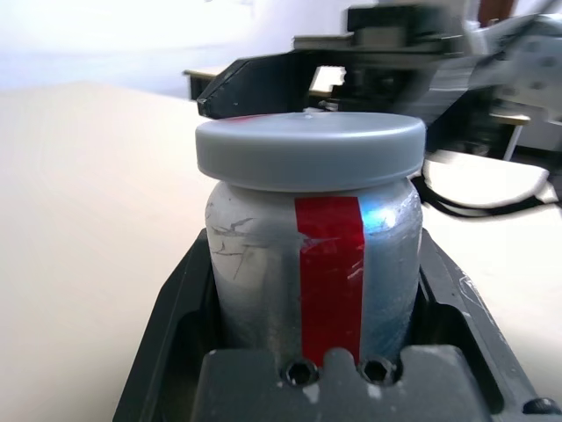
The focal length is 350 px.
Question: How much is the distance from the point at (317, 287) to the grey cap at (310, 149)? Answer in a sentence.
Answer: The grey cap at (310, 149) lies at a distance from the point at (317, 287) of about 30 mm.

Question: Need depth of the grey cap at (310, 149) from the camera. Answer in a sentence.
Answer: The grey cap at (310, 149) sits 70 mm from the camera.

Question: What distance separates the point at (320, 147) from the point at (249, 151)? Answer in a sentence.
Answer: The 3D distance between the point at (320, 147) and the point at (249, 151) comes to 15 mm.

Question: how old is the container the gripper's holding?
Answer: Can't tell its age from a photo

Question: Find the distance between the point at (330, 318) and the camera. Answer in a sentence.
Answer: In this image, the depth of the point at (330, 318) is roughly 78 mm.

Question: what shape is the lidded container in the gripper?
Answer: Cylindrical, with a rounded lid

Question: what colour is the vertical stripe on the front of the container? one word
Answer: Red

